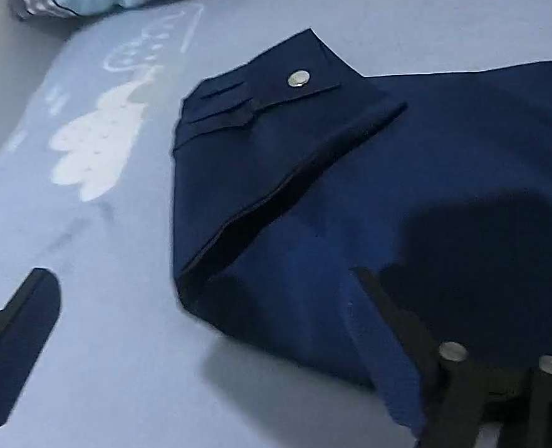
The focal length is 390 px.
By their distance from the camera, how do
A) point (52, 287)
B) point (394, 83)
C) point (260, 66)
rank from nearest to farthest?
point (52, 287) → point (394, 83) → point (260, 66)

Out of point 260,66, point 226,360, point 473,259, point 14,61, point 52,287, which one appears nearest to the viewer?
point 52,287

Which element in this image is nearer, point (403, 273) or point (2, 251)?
point (403, 273)

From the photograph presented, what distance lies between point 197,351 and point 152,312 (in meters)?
0.036

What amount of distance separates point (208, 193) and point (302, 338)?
8.3 cm

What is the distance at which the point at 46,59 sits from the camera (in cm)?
46.4

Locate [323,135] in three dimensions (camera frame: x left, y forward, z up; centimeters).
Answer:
(-2.5, 19.2, 4.4)

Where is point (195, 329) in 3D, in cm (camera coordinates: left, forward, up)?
(3.8, 18.2, -5.3)

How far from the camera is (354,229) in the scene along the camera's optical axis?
174 mm

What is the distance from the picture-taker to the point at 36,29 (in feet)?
1.450

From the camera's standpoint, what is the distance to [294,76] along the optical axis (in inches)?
8.82

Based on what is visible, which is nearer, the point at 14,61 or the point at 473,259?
the point at 473,259

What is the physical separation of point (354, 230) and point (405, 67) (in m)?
0.126

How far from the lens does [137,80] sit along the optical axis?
1.068 ft

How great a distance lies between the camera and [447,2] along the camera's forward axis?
0.248 metres

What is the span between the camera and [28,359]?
0.078 meters

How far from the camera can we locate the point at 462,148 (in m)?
0.172

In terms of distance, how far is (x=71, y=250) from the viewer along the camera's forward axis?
0.234m

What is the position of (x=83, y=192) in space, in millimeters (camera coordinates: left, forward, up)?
(144, 263, 22)

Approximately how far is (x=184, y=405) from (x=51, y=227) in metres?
0.176

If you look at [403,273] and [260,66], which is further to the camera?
[260,66]

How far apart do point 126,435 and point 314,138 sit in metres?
0.177

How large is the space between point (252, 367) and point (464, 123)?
6.16 inches
